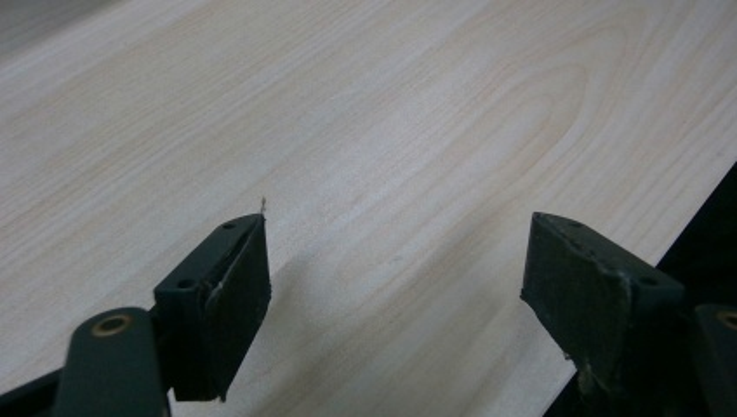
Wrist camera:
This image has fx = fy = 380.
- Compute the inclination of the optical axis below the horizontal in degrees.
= 68
